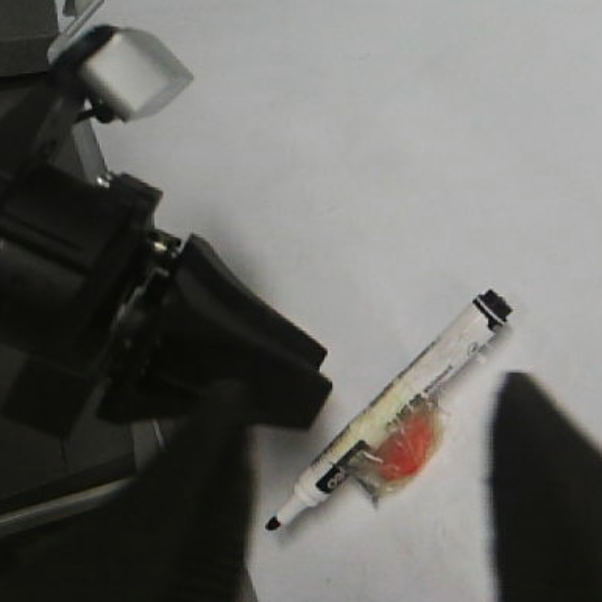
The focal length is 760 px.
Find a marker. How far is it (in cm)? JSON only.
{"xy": [410, 396], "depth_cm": 30.6}
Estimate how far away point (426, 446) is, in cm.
31.2
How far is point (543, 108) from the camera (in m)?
0.354
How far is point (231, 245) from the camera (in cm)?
45.0
